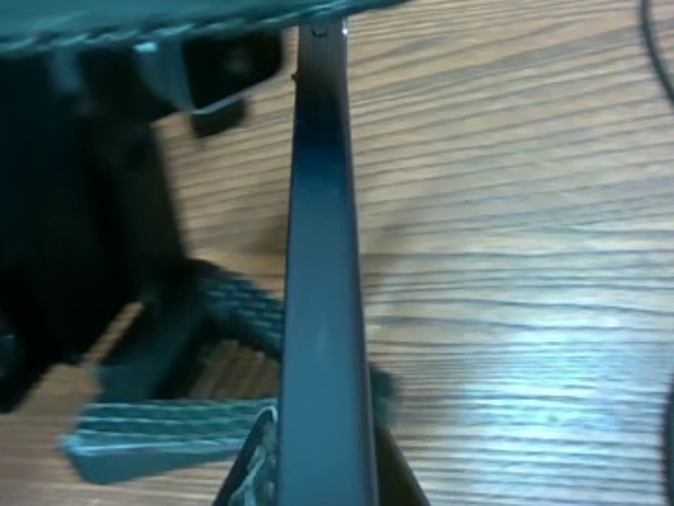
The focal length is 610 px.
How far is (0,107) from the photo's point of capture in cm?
11.3

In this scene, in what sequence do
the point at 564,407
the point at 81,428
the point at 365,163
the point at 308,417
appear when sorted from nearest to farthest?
the point at 308,417 → the point at 81,428 → the point at 564,407 → the point at 365,163

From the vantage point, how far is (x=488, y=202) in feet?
0.93

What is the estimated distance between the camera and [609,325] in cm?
24.8

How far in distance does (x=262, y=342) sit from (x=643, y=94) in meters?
0.23

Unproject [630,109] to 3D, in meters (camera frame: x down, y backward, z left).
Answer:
(-0.069, -0.284, -0.140)

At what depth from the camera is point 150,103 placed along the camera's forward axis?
15.2 centimetres

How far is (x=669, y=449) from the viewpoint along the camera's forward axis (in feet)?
0.74

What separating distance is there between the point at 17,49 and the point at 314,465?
0.204ft

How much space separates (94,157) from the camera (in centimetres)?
14.1

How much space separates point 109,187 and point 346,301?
0.09 m

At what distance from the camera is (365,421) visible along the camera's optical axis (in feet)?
0.22

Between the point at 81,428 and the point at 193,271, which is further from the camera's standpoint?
the point at 193,271

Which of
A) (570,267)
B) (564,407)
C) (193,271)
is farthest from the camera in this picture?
(570,267)

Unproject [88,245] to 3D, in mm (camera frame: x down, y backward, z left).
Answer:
(-2, -149, 61)

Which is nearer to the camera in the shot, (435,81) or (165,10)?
(165,10)

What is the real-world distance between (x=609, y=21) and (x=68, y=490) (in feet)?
1.14

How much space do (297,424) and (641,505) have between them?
0.676ft

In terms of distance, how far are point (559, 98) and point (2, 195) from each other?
0.26 meters

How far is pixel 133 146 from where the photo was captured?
0.489 ft

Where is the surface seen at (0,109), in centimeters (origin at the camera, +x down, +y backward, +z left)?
(-2.7, -11.3, 6.4)

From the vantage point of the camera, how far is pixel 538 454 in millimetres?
236
